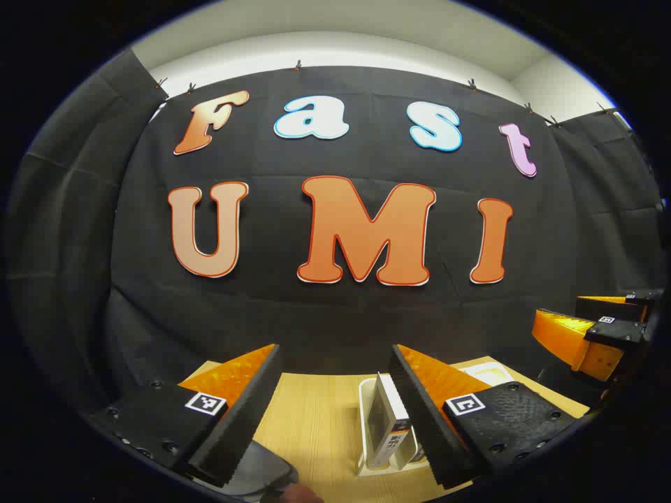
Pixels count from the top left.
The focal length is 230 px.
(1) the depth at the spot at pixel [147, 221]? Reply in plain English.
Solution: From the lens, the spot at pixel [147, 221] is about 608 millimetres away.
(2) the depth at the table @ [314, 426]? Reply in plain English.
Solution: From the lens, the table @ [314, 426] is about 398 millimetres away.
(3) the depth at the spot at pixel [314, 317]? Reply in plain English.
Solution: From the lens, the spot at pixel [314, 317] is about 621 millimetres away.
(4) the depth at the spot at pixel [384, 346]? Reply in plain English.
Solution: From the lens, the spot at pixel [384, 346] is about 632 millimetres away.
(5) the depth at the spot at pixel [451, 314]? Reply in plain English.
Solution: From the lens, the spot at pixel [451, 314] is about 590 millimetres away.
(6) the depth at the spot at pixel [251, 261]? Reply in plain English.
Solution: From the lens, the spot at pixel [251, 261] is about 599 millimetres away.
